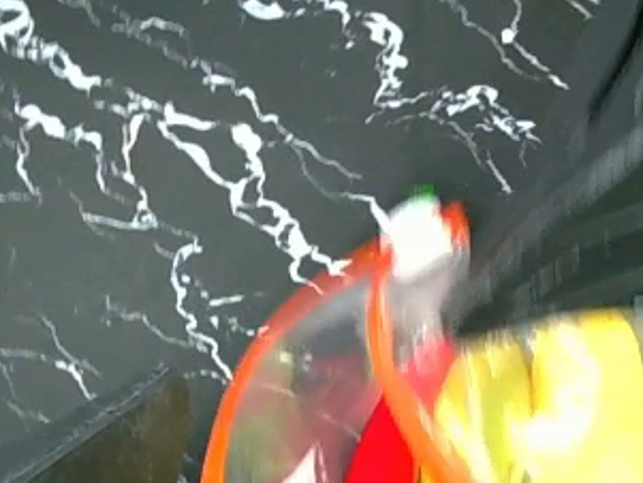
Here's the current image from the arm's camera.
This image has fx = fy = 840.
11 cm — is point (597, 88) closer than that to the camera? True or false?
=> false
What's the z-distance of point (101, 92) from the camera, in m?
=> 0.510 m, roughly.
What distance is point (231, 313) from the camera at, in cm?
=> Maybe 45.0 cm.
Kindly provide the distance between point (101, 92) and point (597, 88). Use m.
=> Straight line: 0.379 m.
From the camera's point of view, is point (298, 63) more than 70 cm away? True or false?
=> false
